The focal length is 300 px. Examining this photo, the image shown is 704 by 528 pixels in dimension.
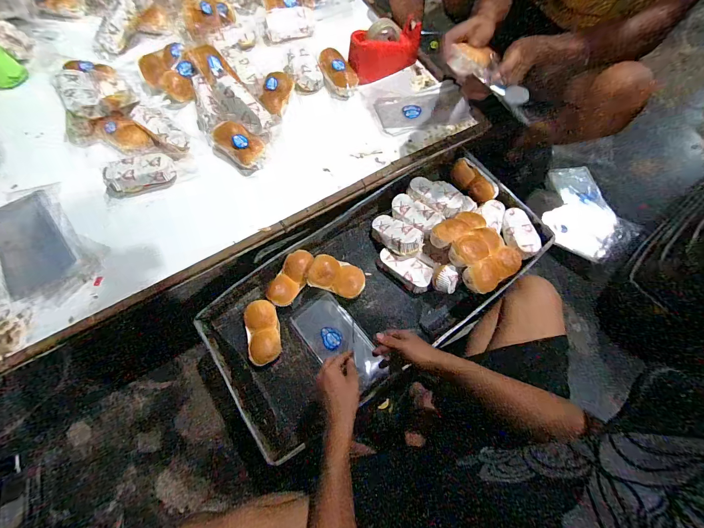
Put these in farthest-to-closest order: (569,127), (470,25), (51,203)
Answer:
(569,127)
(51,203)
(470,25)

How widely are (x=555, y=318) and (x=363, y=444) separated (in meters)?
0.49

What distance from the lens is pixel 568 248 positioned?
871mm

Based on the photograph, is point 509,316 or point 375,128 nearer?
point 509,316

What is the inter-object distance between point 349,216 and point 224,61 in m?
0.50

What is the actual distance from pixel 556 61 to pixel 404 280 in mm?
663

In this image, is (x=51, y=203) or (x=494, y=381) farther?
(x=51, y=203)

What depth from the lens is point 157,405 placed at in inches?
30.97

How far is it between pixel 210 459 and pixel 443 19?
138.4 centimetres

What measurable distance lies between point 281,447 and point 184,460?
33.0cm

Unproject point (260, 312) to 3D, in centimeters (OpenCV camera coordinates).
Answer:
(-21.0, 11.1, 68.8)

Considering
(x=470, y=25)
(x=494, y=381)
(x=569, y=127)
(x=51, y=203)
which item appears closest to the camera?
(x=494, y=381)

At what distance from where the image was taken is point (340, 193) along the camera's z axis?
701 mm

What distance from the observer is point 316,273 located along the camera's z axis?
691 millimetres

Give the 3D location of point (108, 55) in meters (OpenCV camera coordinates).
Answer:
(-0.679, -0.582, 0.842)

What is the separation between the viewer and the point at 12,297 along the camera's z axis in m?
0.61

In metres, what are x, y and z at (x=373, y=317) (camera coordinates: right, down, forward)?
(0.051, 0.127, 0.719)

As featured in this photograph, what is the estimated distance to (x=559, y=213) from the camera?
0.91m

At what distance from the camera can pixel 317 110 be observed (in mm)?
785

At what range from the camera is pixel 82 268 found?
2.119ft

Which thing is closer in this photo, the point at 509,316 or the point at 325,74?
the point at 509,316

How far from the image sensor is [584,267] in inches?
33.37

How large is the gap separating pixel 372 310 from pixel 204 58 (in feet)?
2.37
